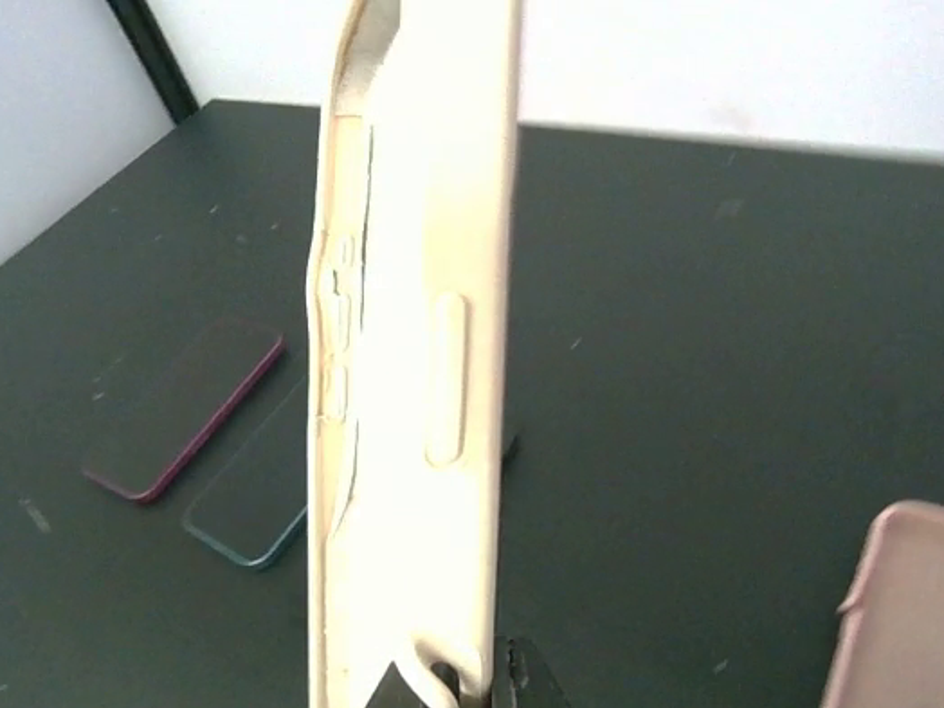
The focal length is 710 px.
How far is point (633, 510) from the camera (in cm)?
34.7
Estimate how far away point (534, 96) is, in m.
0.582
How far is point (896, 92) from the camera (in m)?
0.437
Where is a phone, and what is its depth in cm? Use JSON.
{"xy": [148, 445], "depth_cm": 46.2}
